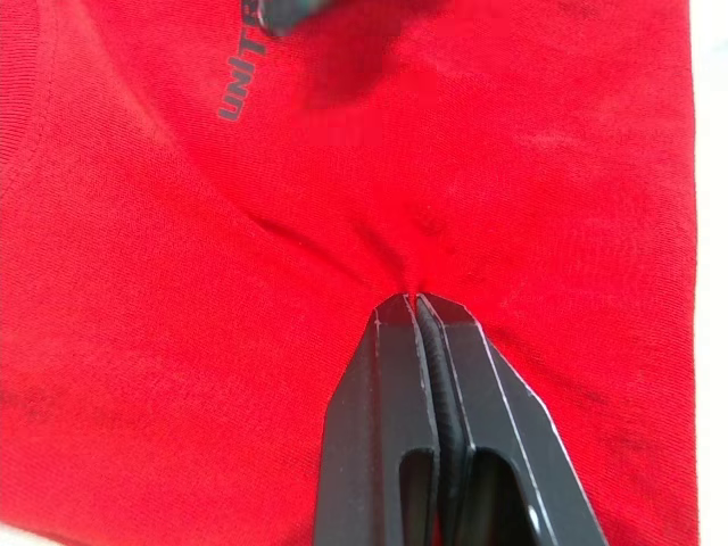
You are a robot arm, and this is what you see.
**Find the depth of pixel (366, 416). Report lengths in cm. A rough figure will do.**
6

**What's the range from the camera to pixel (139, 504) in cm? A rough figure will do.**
9

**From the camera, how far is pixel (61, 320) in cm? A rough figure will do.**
10

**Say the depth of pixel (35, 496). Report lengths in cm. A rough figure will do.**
9

